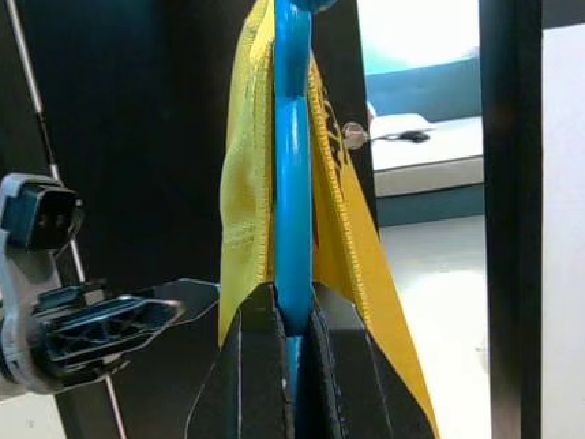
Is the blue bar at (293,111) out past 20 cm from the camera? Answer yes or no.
no
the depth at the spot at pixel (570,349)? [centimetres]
90.1 cm
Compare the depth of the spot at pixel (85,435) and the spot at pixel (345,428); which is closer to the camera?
the spot at pixel (345,428)
